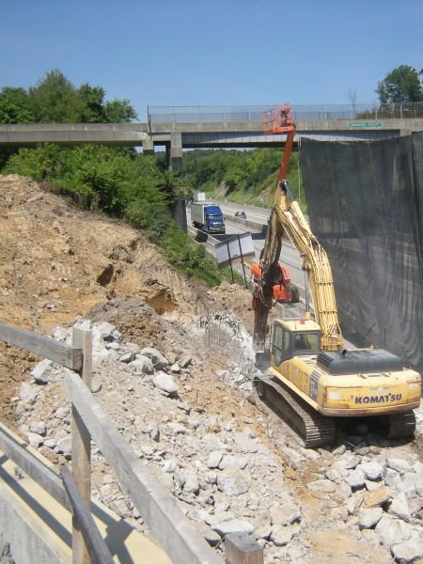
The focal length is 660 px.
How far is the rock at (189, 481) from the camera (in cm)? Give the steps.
Opposite edges: (189, 469), (189, 493)
Actual size ≈ 32.0 cm
Apparent size = 493 - 469 = 24 px
Distance = focal length · actual size / apparent size = 660 · 32.0 / 24 = 880.0 cm
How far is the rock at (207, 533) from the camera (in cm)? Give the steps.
Opposite edges: (193, 520), (217, 545)
Actual size ≈ 39.5 cm
Apparent size = √((217 - 193)² + (545 - 520)²) = 35 px
Distance = focal length · actual size / apparent size = 660 · 39.5 / 35 = 744.9 cm
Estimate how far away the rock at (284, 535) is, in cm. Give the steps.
Opposite edges: (271, 532), (298, 532)
Actual size ≈ 36.1 cm
Apparent size = 298 - 271 = 27 px
Distance = focal length · actual size / apparent size = 660 · 36.1 / 27 = 882.4 cm
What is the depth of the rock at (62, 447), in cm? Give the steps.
Opposite edges: (66, 435), (66, 459)
Actual size ≈ 31.9 cm
Apparent size = 459 - 435 = 24 px
Distance = focal length · actual size / apparent size = 660 · 31.9 / 24 = 877.2 cm
